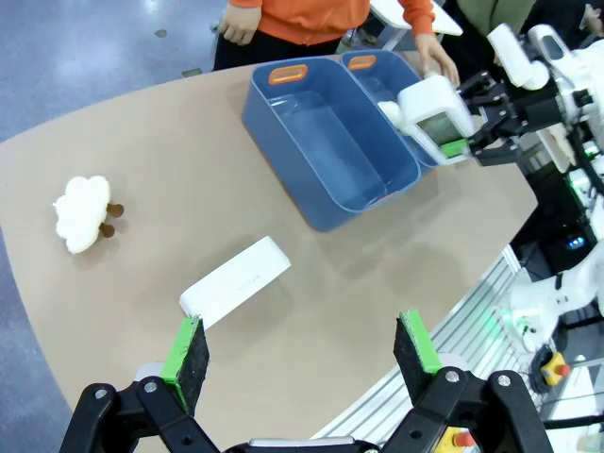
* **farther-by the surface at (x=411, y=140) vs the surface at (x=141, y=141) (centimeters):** 23.0
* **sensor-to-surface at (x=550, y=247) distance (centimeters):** 234.1
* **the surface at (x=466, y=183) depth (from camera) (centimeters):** 74.5
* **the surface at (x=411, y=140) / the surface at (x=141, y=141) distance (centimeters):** 53.9
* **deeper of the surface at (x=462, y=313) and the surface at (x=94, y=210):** surface at (x=462, y=313)
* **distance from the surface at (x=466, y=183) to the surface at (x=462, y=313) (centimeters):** 32.2
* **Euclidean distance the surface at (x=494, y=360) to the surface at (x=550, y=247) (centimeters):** 222.9
